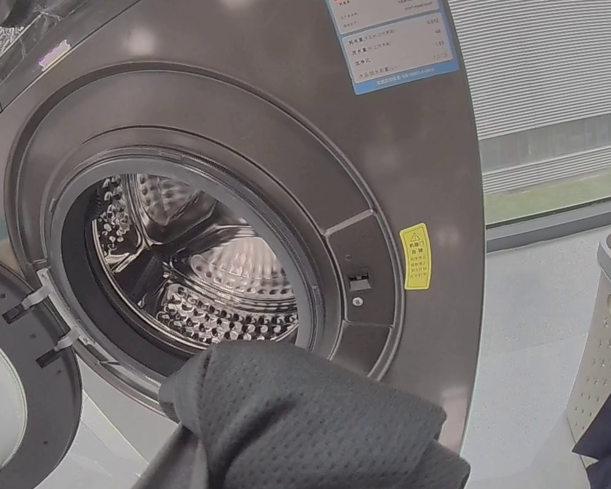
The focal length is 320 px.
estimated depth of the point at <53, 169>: 24.8 cm.
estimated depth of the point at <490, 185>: 100.8 cm.
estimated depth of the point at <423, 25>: 16.7 cm.
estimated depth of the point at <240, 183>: 23.4 cm.
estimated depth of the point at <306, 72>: 18.7 cm.
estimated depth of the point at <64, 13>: 16.2 cm.
